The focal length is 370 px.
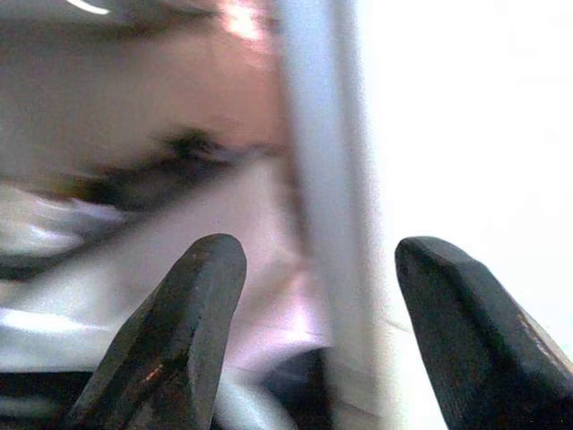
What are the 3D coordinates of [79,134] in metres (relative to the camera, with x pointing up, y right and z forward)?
(0.199, -0.510, 0.873)

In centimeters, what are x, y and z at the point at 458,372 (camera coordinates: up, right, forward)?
(-3.0, 3.3, 7.0)

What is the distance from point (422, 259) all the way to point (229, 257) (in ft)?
0.16

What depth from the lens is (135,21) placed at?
2.598 ft

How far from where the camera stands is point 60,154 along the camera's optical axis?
2.951 ft

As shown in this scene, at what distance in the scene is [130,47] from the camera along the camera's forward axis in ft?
2.70

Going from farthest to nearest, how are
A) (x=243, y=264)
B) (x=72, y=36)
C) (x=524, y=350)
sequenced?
(x=72, y=36), (x=243, y=264), (x=524, y=350)

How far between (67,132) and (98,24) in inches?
10.37

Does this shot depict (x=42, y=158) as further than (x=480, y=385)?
Yes

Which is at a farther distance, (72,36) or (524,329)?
(72,36)

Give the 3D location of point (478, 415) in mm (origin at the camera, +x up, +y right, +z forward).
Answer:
(-35, 33, 64)

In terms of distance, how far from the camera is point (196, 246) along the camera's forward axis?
0.291 ft

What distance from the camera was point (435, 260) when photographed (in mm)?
80

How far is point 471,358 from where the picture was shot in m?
0.07

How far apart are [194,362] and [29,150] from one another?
107.4 cm

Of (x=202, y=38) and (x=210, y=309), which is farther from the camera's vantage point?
(x=202, y=38)

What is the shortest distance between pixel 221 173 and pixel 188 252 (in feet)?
2.32

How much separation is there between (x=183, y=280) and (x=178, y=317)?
1.0 centimetres

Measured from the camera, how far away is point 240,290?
10.3cm

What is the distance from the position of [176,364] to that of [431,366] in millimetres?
57

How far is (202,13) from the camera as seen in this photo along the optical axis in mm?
806

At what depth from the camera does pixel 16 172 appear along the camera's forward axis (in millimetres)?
923

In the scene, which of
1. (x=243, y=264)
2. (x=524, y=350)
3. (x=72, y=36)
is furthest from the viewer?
(x=72, y=36)
